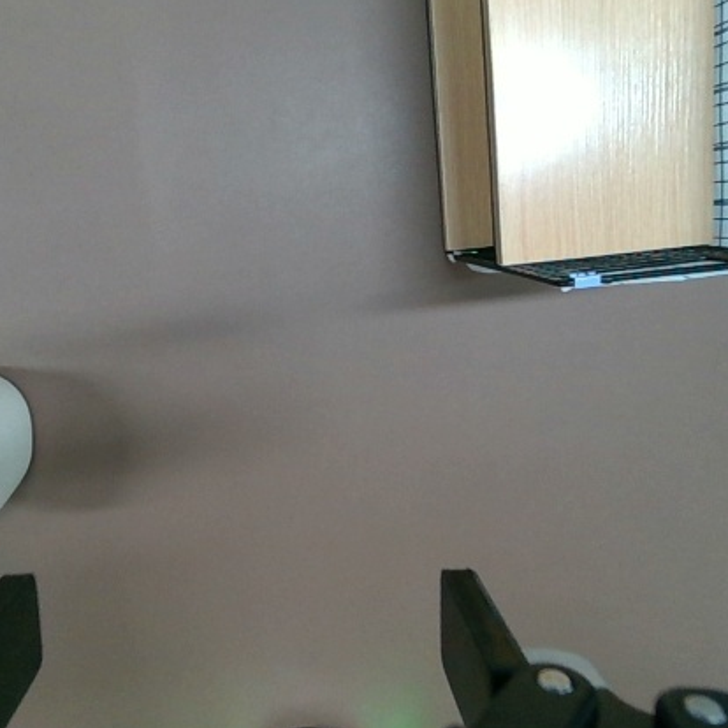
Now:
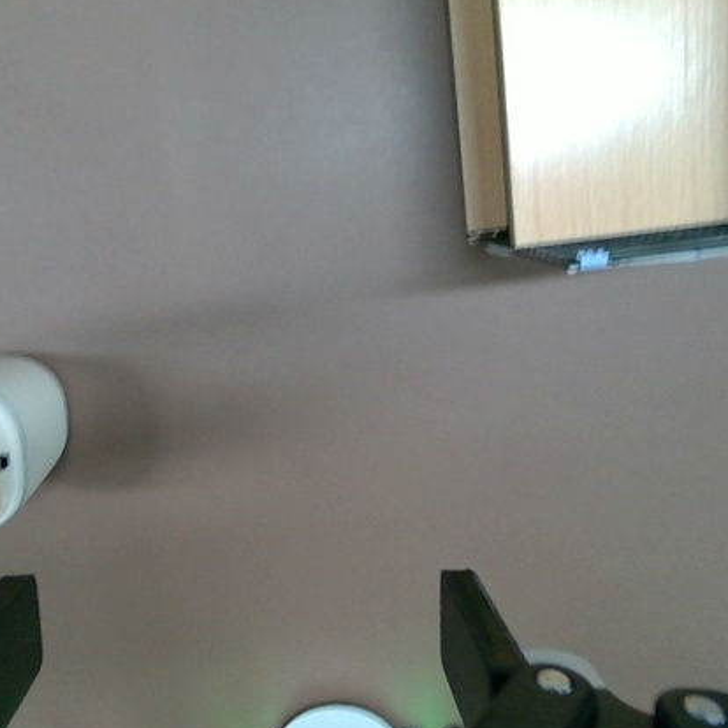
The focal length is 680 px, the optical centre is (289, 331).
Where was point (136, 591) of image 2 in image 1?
[101, 616]
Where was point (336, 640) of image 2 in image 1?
[308, 663]
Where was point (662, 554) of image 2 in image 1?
[630, 571]
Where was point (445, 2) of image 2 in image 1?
[427, 22]
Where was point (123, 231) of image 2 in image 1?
[96, 242]
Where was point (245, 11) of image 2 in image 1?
[227, 22]
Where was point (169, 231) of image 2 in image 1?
[144, 243]
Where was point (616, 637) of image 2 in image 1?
[585, 654]
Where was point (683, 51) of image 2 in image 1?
[664, 79]
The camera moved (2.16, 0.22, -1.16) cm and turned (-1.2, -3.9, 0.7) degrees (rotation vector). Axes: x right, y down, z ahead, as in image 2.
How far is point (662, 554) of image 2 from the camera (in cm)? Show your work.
Same point in image 1: (630, 571)
Lens distortion: small
Corrected for the turn = (630, 571) rotated by (1.2, 3.9, -0.7) degrees = (690, 559)
Parallax in x = 690 - 662 = 28 px
Pixels from centre = 690 - 289 = 401 px
Depth = (focal length * move right - pixels from centre * move ahead) / parallax = (680 * 2.16 - 401 * (-1.16)) / 28 = (1468.8 - (-465.16)) / 28 = 1933.96 / 28 = 69.1 cm
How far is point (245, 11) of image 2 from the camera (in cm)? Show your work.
Same point in image 1: (227, 22)
Lens distortion: small
Corrected for the turn = (227, 22) rotated by (1.2, 3.9, -0.7) degrees = (269, 6)
Parallax in x = 269 - 245 = 24 px
Pixels from centre = 269 - 289 = -20 px
Depth = (focal length * move right - pixels from centre * move ahead) / parallax = (680 * 2.16 - (-20) * (-1.16)) / 24 = (1468.8 - 23.2) / 24 = 1445.6 / 24 = 60.2 cm
